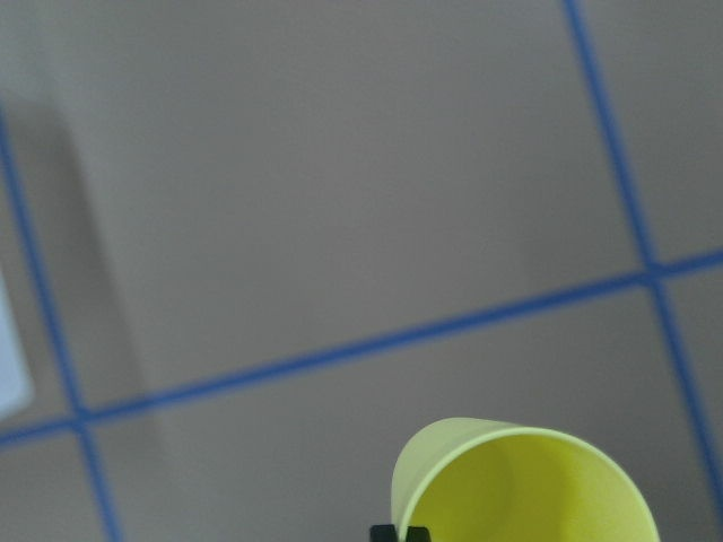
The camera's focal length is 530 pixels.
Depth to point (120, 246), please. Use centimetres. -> 36.3cm
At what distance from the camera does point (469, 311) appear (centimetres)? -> 35.0cm
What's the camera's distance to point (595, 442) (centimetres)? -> 34.5cm
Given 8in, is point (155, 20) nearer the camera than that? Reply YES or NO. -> NO
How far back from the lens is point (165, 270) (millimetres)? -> 361mm
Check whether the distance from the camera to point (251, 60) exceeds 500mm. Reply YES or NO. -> NO
